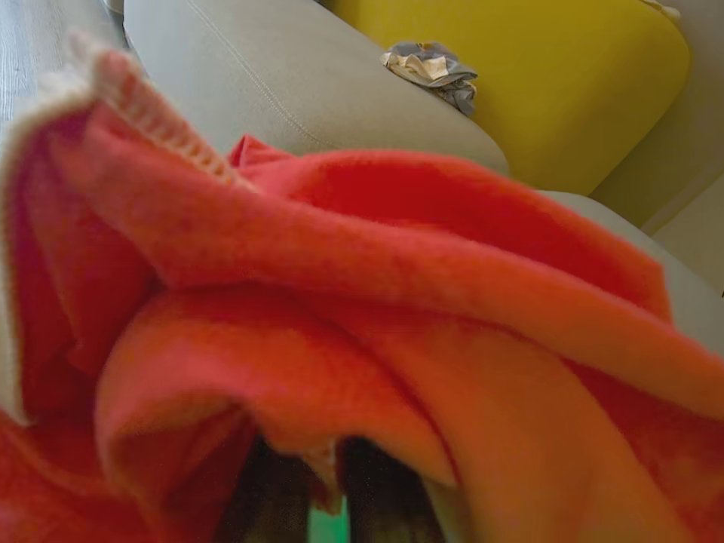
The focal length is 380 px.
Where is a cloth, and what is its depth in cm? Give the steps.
Position in the image: (422, 62)
Endpoints: (394, 45), (475, 92)
Size in pixels = sqrt((475 - 394)**2 + (92 - 45)**2) = 94 px
True size ~ 18.7 cm
Distance from the camera = focal length * true size / size in pixels = 380 * 18.7 / 94 = 75.6 cm
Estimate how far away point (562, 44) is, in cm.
70.3
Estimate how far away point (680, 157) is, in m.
0.783
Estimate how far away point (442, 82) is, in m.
0.715
